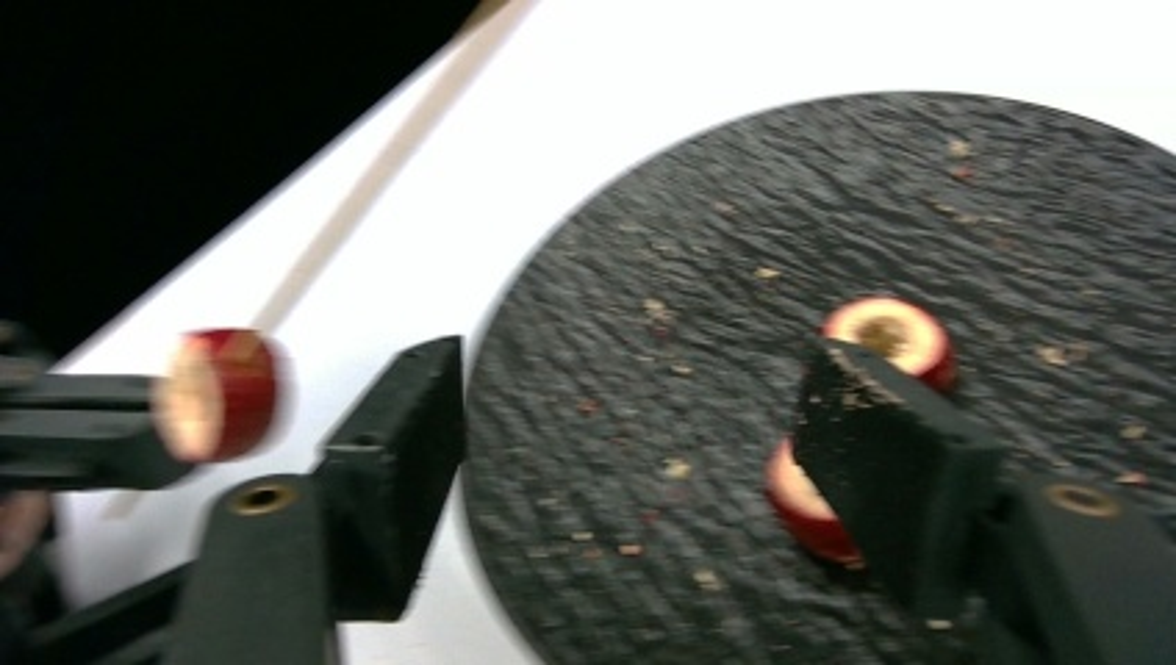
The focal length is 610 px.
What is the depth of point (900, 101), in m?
0.199
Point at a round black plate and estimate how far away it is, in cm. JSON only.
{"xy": [983, 206], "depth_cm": 17.1}
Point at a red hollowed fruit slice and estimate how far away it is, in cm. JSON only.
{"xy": [214, 397], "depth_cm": 12.3}
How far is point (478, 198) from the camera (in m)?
0.324
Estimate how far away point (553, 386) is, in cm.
20.2
